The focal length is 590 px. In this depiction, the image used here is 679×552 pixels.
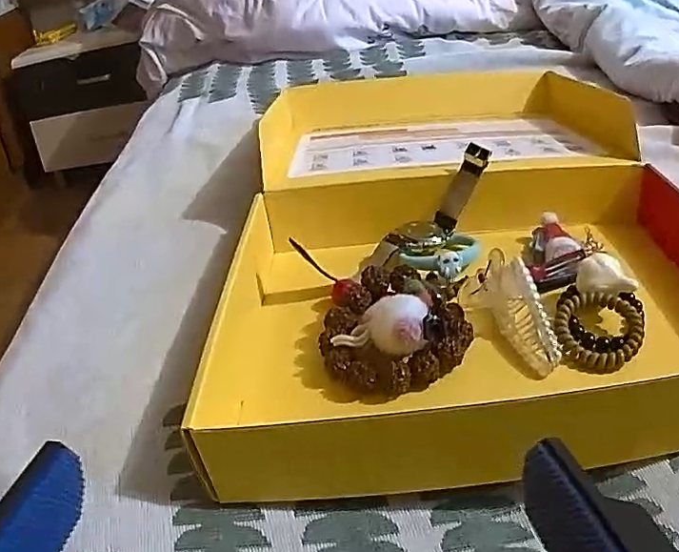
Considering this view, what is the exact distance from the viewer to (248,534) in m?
0.265

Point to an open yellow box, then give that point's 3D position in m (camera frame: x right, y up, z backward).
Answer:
[461,443], at (0.055, -0.073, -0.249)

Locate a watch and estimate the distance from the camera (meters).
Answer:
(432, 229), 0.443 meters

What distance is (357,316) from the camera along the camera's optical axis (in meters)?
0.362

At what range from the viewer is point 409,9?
36.80 inches

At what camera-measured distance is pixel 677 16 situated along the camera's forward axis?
0.945m

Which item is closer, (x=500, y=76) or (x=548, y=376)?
(x=548, y=376)

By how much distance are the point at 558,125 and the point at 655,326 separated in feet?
1.044

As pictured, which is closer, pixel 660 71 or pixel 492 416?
pixel 492 416

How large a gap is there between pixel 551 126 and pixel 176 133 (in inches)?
17.84

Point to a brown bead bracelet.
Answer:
(393, 373)

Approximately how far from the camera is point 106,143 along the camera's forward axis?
1.553 metres

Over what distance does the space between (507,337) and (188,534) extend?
212 millimetres

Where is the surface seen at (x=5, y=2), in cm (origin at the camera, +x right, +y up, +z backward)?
(-104.7, 88.5, -151.2)

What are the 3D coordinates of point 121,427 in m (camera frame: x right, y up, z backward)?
(-0.127, -0.089, -0.322)

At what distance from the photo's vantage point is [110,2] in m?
1.493

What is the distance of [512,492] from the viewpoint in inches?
10.97

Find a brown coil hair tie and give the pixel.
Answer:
[600,324]

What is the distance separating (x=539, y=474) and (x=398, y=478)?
16.3 cm

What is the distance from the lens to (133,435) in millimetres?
316

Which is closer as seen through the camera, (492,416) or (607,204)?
(492,416)
